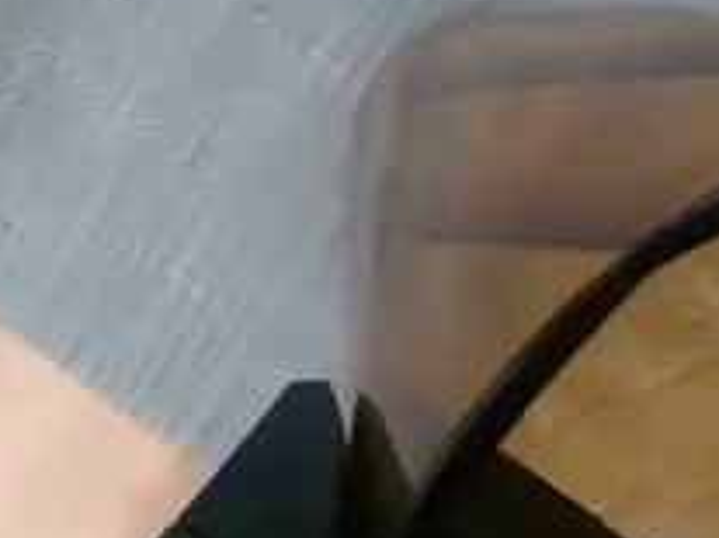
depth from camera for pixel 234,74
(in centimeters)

22.8

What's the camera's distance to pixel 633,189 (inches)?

8.8

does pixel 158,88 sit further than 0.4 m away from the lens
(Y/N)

N

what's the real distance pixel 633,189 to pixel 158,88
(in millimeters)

97

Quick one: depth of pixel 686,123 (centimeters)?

22.2

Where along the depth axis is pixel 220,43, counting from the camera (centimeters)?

22.8

